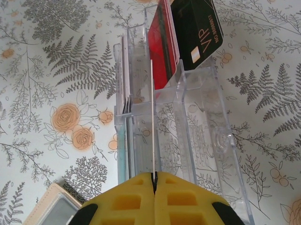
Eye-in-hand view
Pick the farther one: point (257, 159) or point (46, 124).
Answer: Depth comparison of point (257, 159) and point (46, 124): the farther is point (46, 124).
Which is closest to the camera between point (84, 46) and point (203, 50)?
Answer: Comparing how far point (84, 46) and point (203, 50) are from the camera, the nearer is point (203, 50).
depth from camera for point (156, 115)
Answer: From the lens, point (156, 115) is about 0.226 m away.
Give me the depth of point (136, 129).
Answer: Seen from the camera, point (136, 129) lies at a depth of 0.221 m.
